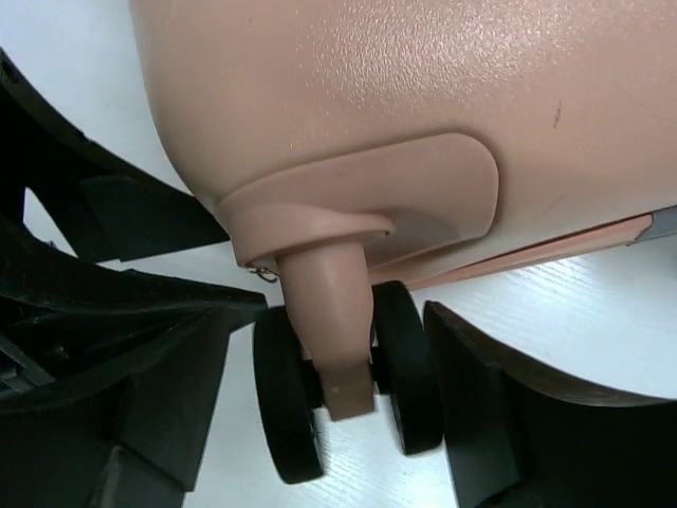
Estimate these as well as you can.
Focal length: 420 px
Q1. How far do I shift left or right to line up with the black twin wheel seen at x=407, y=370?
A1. right 2.3cm

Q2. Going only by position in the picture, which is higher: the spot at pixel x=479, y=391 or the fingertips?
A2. the fingertips

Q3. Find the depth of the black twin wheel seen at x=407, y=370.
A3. ~11.0cm

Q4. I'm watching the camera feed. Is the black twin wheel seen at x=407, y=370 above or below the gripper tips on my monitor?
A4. below

